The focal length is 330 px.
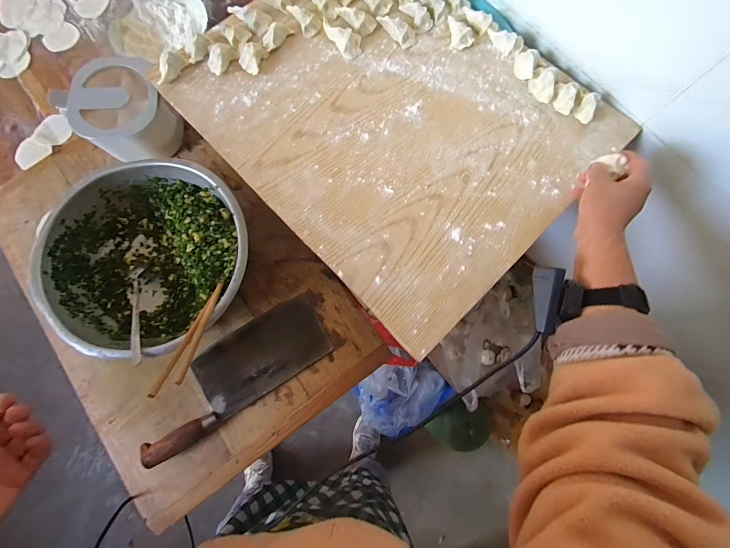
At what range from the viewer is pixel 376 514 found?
57.8 cm

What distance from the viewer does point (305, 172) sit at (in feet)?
1.504

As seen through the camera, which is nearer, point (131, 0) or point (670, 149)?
point (670, 149)

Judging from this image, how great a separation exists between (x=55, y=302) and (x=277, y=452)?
0.972 metres

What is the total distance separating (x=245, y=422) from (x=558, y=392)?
406mm

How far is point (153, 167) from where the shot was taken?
475 millimetres

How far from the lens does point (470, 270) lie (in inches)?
16.57

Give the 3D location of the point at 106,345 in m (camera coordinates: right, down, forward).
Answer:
(-0.327, 0.090, 0.420)

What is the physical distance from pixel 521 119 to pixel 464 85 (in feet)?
0.329

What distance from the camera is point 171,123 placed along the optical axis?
0.531 meters

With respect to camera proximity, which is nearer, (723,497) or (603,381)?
(603,381)

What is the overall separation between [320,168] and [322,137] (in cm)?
5.0

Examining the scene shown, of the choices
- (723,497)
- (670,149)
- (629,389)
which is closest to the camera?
(629,389)

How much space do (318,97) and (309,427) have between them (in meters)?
1.113

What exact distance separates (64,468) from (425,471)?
4.231 ft

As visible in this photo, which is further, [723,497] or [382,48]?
[723,497]

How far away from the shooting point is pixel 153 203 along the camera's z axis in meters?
0.519

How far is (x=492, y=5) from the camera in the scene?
0.549 m

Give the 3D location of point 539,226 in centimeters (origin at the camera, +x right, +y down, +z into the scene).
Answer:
(23.1, -6.2, 44.0)

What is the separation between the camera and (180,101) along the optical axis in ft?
1.599

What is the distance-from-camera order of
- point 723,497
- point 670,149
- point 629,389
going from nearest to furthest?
point 629,389 → point 670,149 → point 723,497

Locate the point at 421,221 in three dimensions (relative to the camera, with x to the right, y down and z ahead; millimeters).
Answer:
(75, -70, 441)

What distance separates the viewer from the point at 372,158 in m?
0.467
